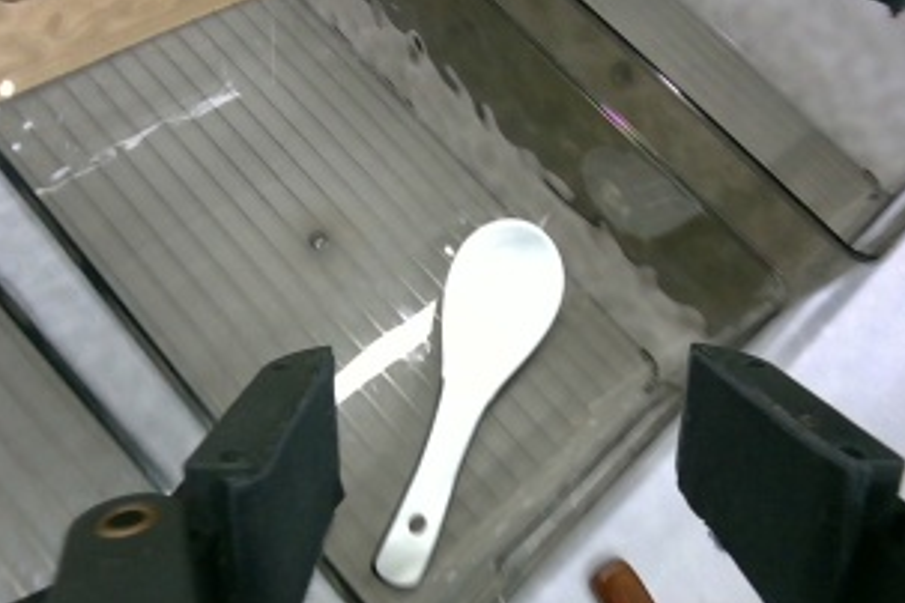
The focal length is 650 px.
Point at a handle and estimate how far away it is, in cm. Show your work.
Pixel: (410, 544)
Opposite edges: (393, 584), (467, 392)
Span in the image = sqrt((467 - 393)^2 + (584 - 392)^2) = 206 px
Real span ≈ 6.7 cm
Depth = focal length * real span / span in the image = 650 * 6.7 / 206 = 21.1 cm
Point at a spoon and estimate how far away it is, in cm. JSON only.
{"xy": [506, 279], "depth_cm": 24.2}
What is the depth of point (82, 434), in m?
0.209
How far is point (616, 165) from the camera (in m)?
0.254
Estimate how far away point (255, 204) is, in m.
0.253
